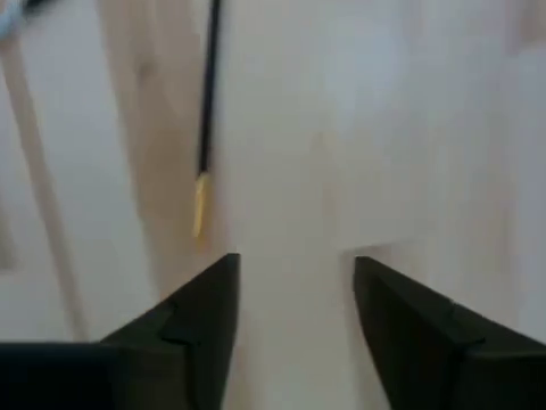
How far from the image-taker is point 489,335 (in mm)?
63

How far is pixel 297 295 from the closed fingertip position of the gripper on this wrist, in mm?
78

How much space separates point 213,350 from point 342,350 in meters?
0.13

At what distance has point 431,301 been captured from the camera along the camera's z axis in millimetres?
76

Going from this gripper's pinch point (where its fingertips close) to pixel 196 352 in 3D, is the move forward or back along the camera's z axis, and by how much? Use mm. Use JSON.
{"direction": "back", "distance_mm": 47}

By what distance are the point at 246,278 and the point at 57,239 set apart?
90 millimetres

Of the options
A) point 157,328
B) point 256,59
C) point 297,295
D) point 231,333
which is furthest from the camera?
point 297,295

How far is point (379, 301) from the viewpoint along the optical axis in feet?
0.29

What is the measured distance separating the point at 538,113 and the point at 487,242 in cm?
6.5

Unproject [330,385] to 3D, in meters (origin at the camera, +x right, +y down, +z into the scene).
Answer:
(0.030, 0.094, 0.192)

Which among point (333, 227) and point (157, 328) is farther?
point (333, 227)

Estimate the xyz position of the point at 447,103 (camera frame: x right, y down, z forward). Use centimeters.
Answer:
(8.0, -4.7, 17.2)

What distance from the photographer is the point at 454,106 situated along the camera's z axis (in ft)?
0.57

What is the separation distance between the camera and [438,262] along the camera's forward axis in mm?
185

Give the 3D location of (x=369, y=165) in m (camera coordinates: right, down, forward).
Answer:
(0.045, -0.018, 0.174)

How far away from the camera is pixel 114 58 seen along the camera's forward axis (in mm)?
158

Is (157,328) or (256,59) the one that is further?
(256,59)

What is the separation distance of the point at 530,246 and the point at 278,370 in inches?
5.60

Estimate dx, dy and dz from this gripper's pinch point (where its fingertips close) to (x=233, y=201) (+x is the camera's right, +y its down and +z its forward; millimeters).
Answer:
(-26, -21, 63)

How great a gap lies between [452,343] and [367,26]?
14.5 cm

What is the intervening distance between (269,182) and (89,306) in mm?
105

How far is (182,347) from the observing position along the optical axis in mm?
57

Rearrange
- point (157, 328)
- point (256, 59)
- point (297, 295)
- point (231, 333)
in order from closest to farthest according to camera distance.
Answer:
point (157, 328)
point (231, 333)
point (256, 59)
point (297, 295)

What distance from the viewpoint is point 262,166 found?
0.17 m

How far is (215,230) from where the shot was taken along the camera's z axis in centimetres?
17.4

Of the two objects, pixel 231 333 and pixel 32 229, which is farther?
pixel 32 229

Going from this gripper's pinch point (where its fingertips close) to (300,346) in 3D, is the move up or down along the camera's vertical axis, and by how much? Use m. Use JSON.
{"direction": "down", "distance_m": 0.053}
